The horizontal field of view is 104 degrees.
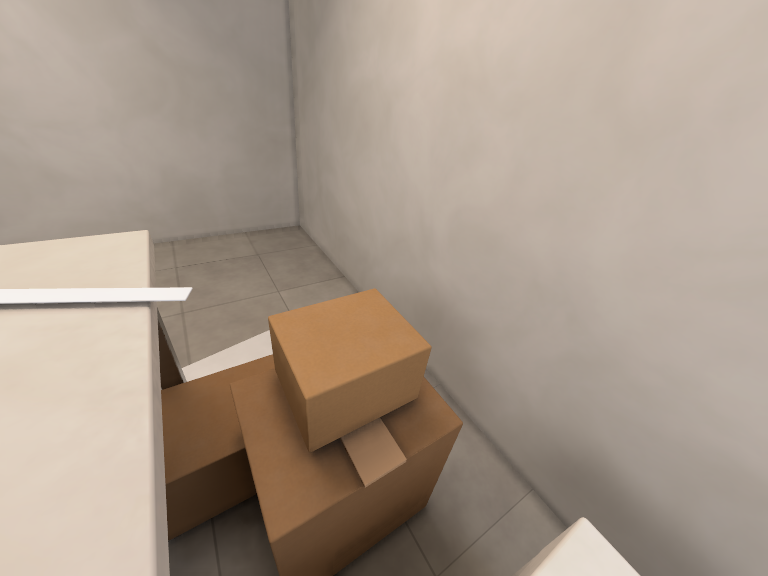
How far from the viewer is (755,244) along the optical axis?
516 millimetres

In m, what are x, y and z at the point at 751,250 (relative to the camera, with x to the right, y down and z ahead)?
(0.636, -0.065, 0.522)

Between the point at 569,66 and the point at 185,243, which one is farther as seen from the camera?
the point at 185,243

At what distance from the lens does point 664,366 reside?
2.174 feet

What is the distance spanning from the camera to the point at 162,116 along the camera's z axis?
1815 mm

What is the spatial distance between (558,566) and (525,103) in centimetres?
97.6

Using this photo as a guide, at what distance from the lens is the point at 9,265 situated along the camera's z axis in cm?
58.7

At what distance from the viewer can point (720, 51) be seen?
50.2cm

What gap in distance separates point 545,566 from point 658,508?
1.659 feet

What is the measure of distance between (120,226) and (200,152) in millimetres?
717

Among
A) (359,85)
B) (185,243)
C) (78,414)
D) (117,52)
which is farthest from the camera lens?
(185,243)

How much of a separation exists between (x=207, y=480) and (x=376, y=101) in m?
1.492

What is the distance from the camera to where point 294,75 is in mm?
2022

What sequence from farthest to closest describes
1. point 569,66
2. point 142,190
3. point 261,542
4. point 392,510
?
point 142,190 → point 261,542 → point 392,510 → point 569,66

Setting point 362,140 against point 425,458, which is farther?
point 362,140

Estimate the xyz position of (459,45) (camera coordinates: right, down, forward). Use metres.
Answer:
(0.229, -0.735, 0.914)

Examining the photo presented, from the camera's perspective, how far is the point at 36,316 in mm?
488

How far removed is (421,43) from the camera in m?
1.037

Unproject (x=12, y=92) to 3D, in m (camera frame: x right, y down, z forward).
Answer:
(-1.825, -0.961, 1.482)

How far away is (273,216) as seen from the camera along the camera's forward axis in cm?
249.6

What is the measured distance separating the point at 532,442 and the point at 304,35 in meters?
2.345

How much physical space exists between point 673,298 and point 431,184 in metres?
0.791
